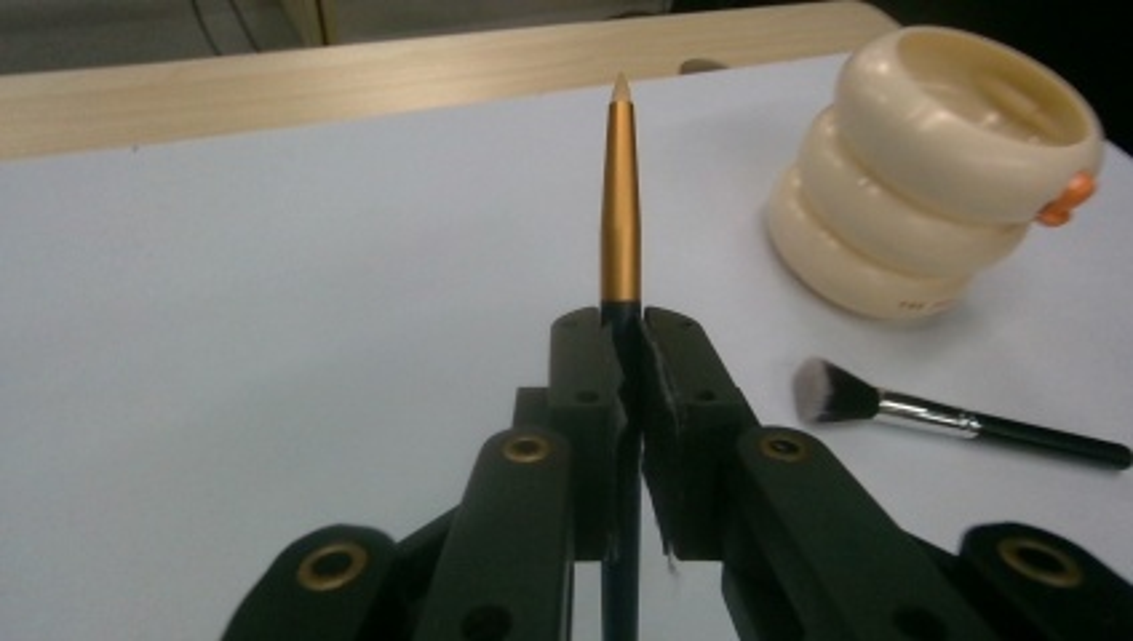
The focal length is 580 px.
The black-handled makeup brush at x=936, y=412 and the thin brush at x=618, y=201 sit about 22 centimetres from each other.
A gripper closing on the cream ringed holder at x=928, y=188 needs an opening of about 9 centimetres.
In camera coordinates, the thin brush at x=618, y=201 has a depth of 9 centimetres.
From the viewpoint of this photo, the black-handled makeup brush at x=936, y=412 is 24 centimetres away.
